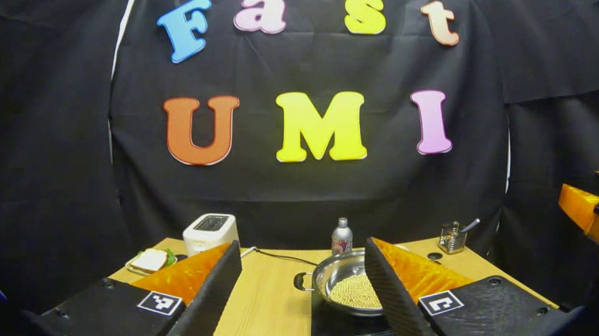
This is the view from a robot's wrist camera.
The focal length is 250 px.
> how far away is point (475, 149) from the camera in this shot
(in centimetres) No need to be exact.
90 centimetres
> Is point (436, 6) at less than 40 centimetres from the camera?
Nope
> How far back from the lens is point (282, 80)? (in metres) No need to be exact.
0.93 metres
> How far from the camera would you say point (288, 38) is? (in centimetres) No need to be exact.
91 centimetres
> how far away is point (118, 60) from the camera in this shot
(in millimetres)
814 millimetres
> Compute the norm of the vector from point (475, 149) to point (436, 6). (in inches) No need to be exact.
35 inches
